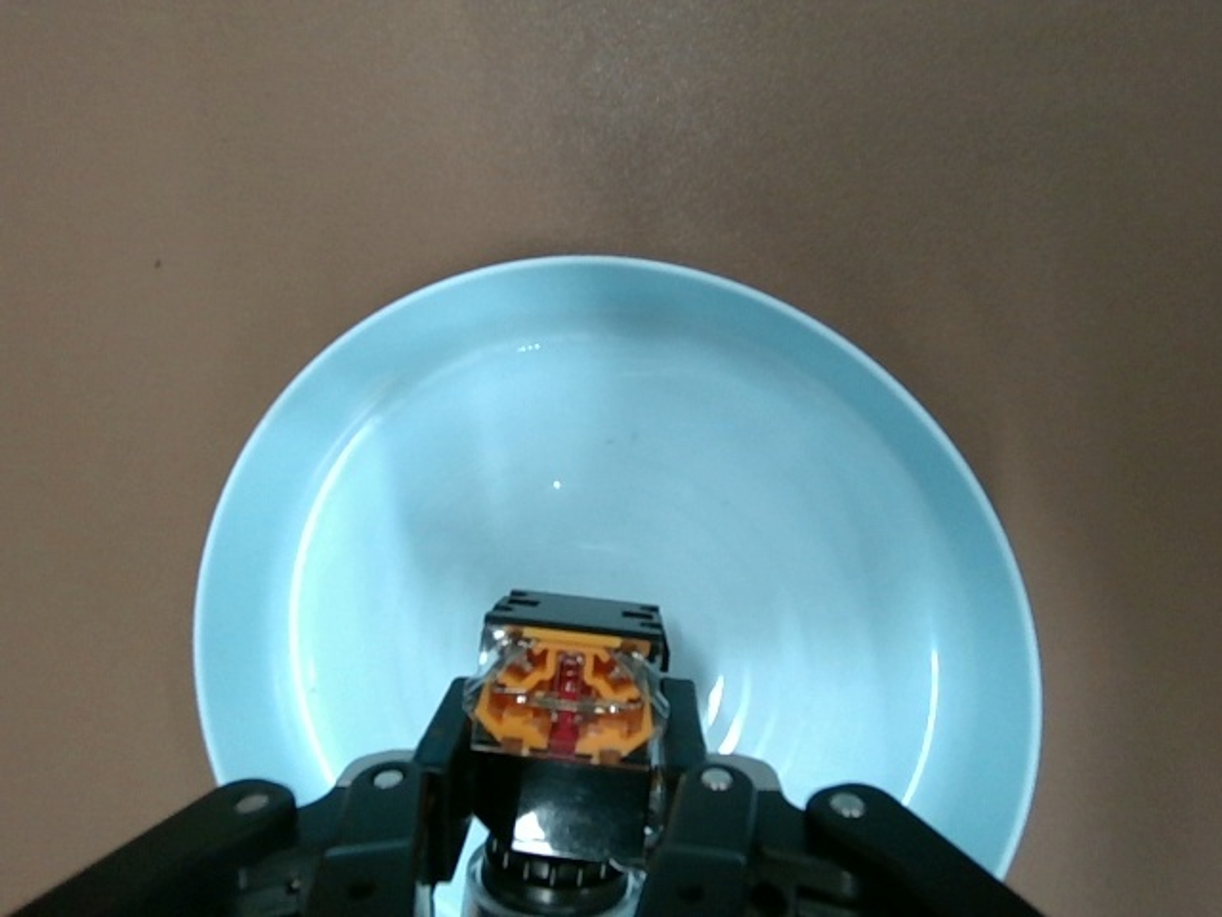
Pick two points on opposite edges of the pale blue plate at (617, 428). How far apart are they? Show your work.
Actual size ≈ 17.3 cm
Opposite edges: (221, 503), (1022, 588)
Apparent size = √((1022 - 221)² + (588 - 503)²) = 805 px
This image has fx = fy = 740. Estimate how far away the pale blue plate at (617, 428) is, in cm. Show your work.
Distance from the camera = focal length × actual size / apparent size = 740 × 17.3 / 805 = 15.9 cm
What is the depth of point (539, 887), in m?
0.134
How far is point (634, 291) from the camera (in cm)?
15.7
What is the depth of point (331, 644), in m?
0.183
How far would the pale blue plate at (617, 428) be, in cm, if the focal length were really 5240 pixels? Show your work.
Distance from the camera = focal length × actual size / apparent size = 5240 × 17.3 / 805 = 112.6 cm
